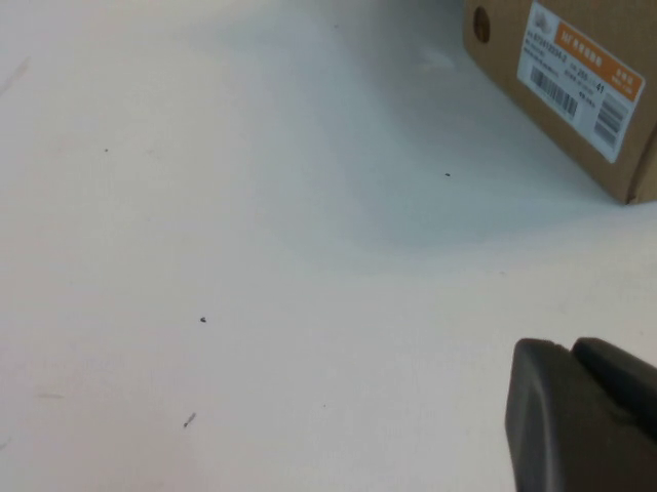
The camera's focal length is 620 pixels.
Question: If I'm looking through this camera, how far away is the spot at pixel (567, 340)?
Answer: 10.6in.

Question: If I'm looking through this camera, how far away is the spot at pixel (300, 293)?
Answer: 11.3in.

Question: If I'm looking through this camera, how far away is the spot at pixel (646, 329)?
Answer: 10.8in.

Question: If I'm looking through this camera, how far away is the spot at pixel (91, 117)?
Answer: 15.6in.

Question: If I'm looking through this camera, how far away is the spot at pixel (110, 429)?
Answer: 9.2in.

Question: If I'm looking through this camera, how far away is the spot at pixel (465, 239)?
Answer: 12.5in.

